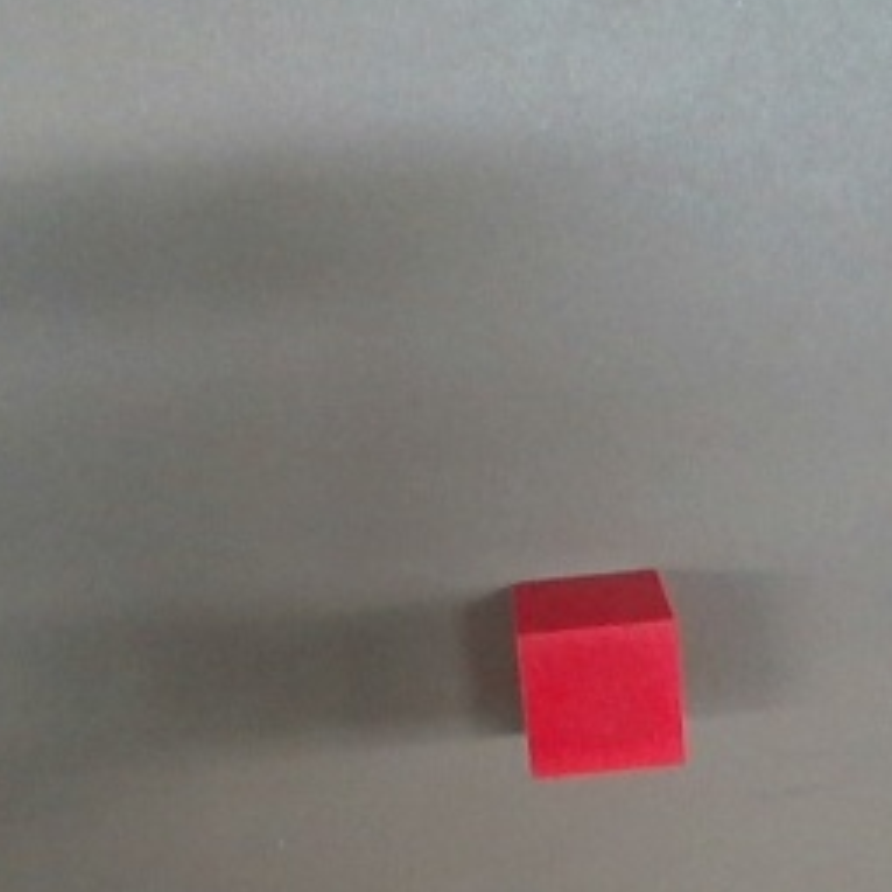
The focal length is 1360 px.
Q: need width of the red cube
No need to be exact.
A: 3 centimetres
Q: Estimate how far from the lens the red cube is. No need to be exact.
A: 30 centimetres
